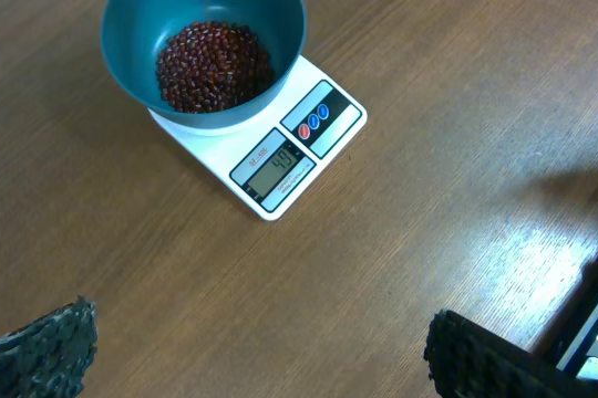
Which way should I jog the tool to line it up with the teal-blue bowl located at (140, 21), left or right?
Left
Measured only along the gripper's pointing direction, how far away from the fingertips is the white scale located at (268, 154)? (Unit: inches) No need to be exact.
10 in
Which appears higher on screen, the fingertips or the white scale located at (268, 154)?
The white scale located at (268, 154)
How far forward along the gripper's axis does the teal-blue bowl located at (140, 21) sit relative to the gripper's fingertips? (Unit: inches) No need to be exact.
12 in
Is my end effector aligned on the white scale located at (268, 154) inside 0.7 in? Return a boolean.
False
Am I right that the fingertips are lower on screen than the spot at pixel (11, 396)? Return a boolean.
False
